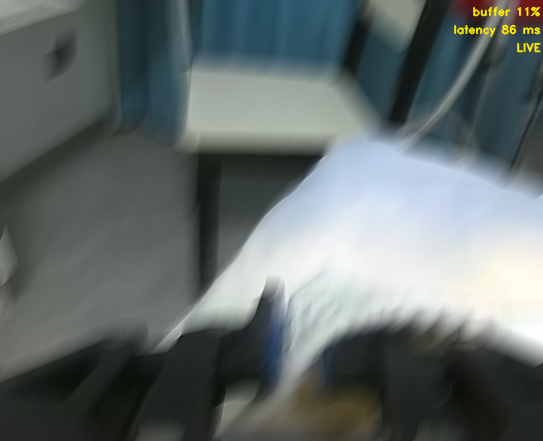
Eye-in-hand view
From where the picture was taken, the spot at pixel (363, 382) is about 9.5 centimeters away.
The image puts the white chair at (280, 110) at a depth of 102.6 centimeters.
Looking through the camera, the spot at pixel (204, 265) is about 106.4 centimeters away.
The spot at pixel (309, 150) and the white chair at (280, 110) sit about 14.3 centimeters from each other.
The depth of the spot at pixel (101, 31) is 147.3 centimeters.
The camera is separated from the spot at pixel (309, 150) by 94.0 centimeters.
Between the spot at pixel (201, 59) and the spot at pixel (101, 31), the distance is 37.3 centimeters.
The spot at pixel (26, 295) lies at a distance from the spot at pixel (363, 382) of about 119.5 centimeters.
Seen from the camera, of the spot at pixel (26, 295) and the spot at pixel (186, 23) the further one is the spot at pixel (186, 23).
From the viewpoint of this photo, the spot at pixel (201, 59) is 148.1 centimeters away.
